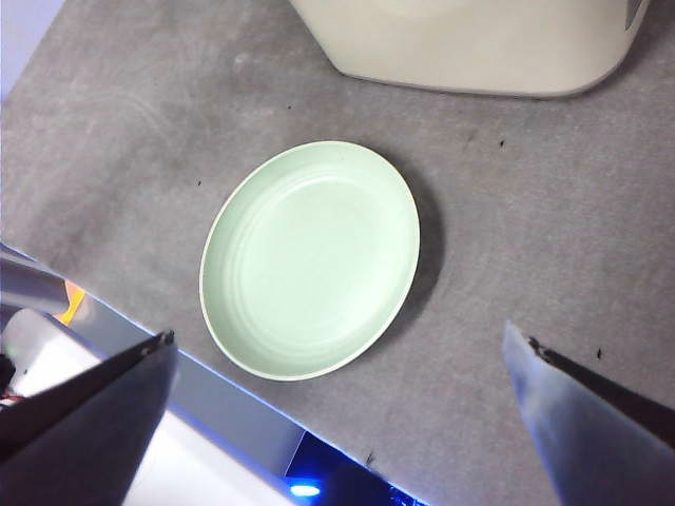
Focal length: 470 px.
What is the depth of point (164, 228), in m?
0.493
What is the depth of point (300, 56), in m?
0.493
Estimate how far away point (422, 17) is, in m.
0.310
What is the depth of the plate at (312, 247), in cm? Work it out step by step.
Real size ≈ 19.7 cm
Opposite edges: (239, 365), (379, 155)
Apparent size = √((379 − 239)² + (365 − 155)²) = 252 px
Depth = focal length × real size / apparent size = 470 × 19.7 / 252 = 36.7 cm
